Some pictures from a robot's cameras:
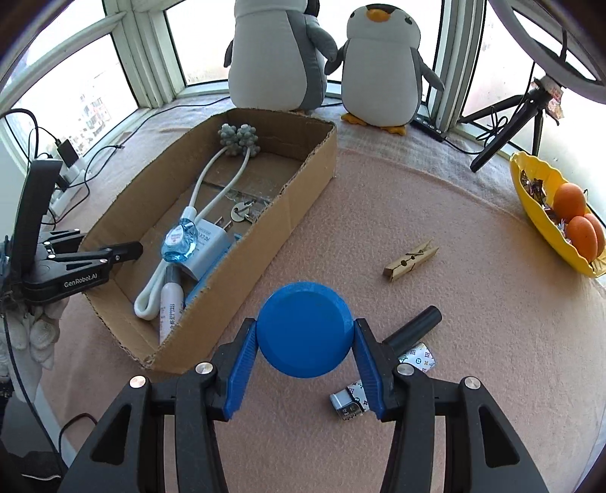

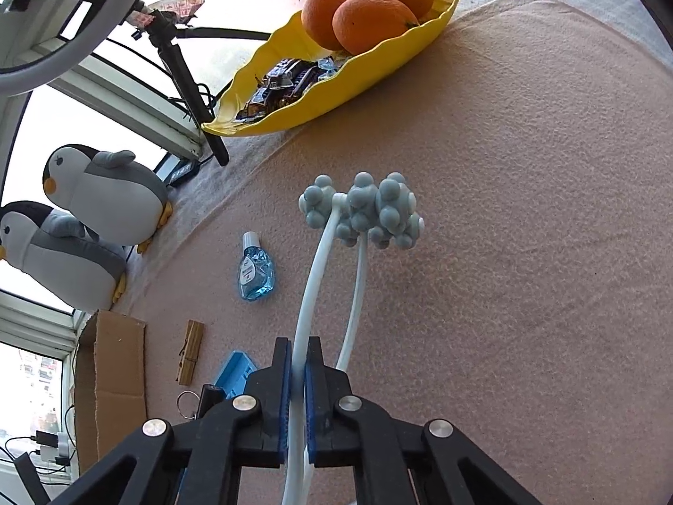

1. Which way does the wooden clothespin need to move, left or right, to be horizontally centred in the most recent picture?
right
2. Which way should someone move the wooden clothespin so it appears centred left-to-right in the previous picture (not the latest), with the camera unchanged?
left
